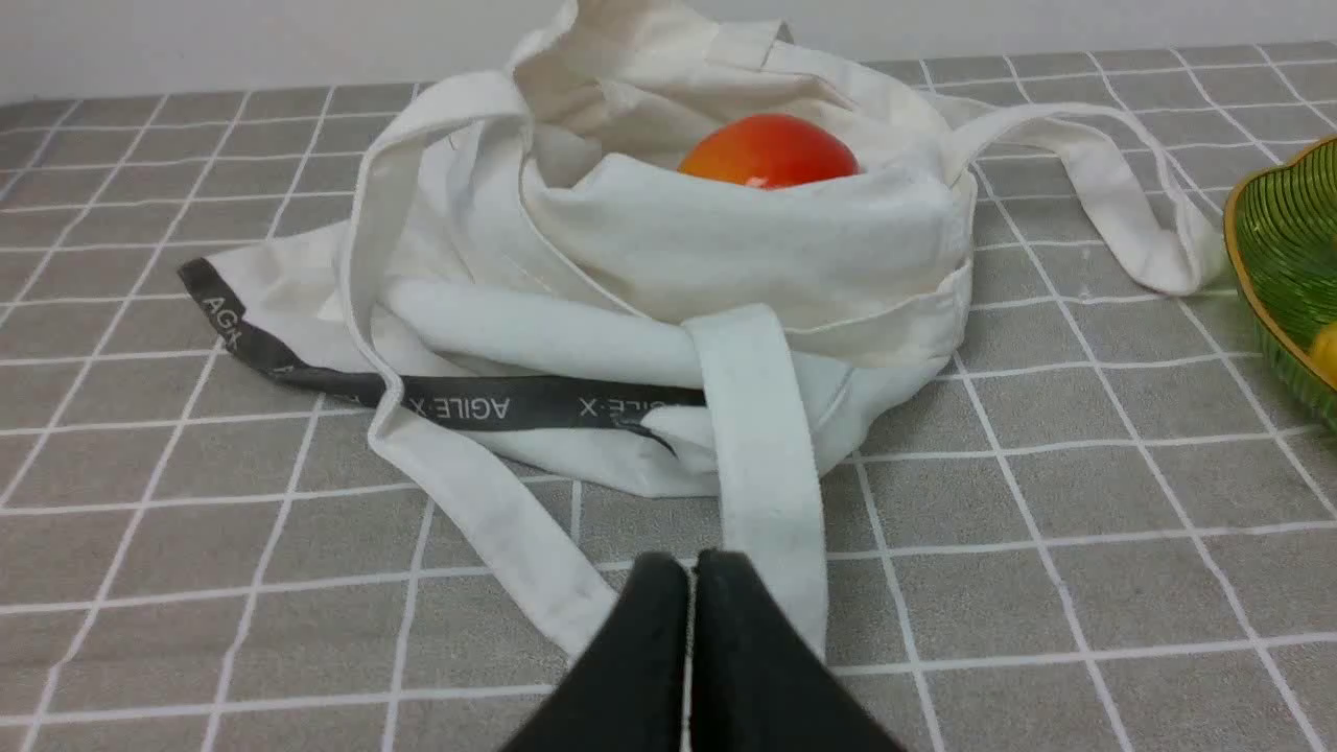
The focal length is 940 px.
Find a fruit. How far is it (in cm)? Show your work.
Pixel: (768, 153)
Edge pixels: (692, 151), (850, 151)
Size in the image = 850 - 692 = 158 px
Real size ≈ 5.8 cm
Depth = focal length · real size / size in the image = 940 · 5.8 / 158 = 34.5 cm
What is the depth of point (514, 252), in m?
0.309
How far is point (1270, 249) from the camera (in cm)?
35.9
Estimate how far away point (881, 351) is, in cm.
32.0
